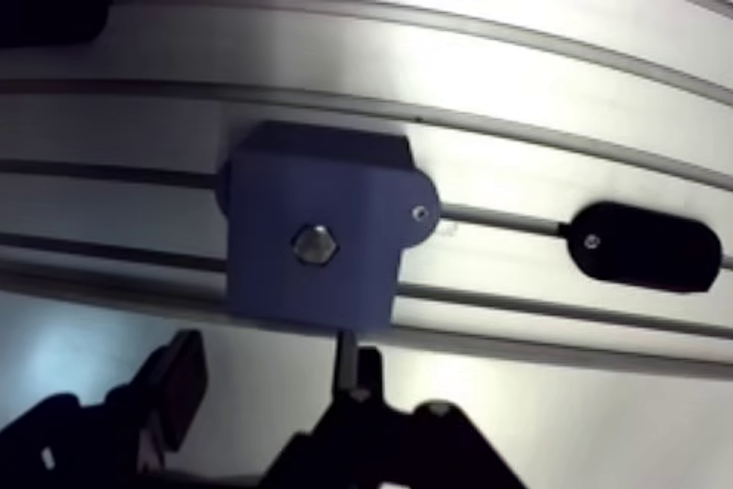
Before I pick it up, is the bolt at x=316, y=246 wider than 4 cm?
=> nope
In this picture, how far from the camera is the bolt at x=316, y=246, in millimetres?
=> 236 mm
